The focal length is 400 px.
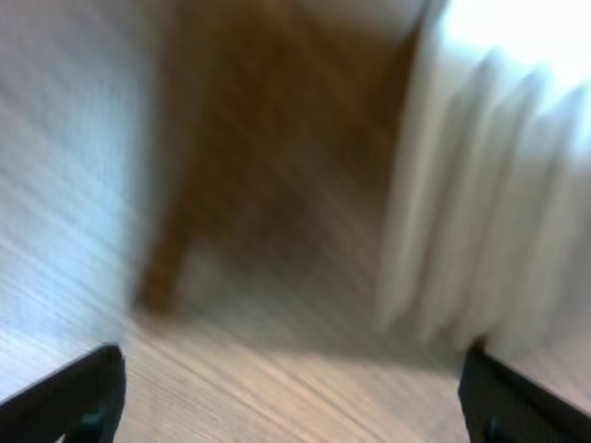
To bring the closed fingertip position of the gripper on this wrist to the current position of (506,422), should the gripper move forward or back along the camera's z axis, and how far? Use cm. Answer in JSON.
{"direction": "back", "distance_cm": 2.0}

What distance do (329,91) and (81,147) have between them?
0.044 meters

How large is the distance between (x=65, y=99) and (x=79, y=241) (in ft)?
0.105

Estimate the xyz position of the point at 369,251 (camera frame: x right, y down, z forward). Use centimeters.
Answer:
(1.4, 0.6, 7.8)

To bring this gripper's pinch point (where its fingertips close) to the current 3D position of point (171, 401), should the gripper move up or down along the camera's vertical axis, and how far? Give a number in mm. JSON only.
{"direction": "down", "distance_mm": 22}

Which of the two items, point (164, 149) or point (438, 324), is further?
point (438, 324)

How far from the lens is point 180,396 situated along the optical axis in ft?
0.394

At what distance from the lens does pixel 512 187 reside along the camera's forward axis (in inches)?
2.62

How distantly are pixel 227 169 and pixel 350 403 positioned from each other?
8.0 cm

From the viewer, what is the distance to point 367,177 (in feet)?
0.223

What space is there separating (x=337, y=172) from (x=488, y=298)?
0.044 meters

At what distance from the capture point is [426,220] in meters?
0.072

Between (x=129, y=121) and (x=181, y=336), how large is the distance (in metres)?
0.058

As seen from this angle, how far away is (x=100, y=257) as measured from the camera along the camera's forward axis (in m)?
0.086

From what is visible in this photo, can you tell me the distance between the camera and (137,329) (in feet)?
0.330

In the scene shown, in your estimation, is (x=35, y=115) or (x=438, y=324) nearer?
(x=35, y=115)

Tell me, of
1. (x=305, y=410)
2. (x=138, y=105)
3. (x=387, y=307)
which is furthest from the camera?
(x=305, y=410)

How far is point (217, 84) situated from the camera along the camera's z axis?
6.0 cm

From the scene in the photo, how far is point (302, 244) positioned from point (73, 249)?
0.162 feet

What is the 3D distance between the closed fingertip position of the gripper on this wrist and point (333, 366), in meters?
0.013

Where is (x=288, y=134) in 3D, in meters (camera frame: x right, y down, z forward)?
(-0.001, -0.014, 0.064)

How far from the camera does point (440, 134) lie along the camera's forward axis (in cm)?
6.2

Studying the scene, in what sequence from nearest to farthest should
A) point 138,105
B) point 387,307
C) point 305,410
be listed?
point 138,105
point 387,307
point 305,410

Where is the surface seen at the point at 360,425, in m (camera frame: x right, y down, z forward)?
(0.020, 0.062, 0.121)

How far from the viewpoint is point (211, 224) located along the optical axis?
7.8 cm

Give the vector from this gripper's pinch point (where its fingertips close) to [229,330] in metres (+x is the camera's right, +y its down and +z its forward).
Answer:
(-0.015, -0.007, 0.002)
